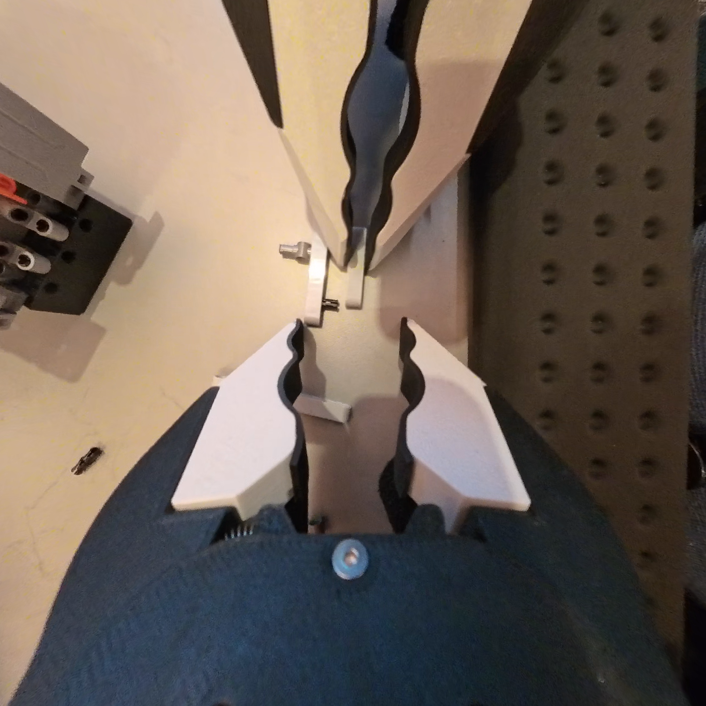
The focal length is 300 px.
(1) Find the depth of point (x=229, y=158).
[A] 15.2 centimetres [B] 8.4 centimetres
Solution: A
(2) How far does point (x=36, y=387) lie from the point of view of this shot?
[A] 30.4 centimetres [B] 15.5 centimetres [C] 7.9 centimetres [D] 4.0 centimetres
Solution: B
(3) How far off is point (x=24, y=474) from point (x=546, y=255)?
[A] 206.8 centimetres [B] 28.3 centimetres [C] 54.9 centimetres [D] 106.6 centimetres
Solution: B
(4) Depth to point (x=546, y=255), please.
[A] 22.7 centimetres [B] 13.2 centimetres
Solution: B
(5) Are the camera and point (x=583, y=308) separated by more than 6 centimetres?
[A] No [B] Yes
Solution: B
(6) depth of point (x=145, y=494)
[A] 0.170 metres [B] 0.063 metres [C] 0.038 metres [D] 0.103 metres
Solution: B
